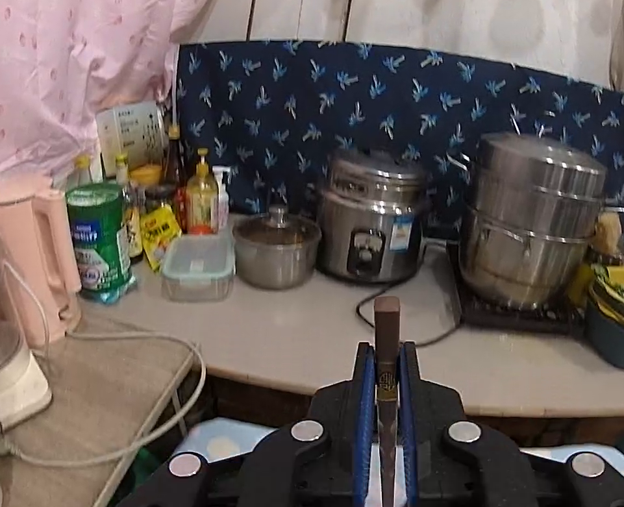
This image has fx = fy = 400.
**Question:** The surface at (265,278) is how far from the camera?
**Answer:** ~821 millimeters

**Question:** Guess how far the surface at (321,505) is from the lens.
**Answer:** ~64 millimeters

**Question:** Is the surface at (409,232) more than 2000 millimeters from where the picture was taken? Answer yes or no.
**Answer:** no

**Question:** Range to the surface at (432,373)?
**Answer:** ~614 millimeters

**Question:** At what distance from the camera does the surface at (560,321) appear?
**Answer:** ~689 millimeters

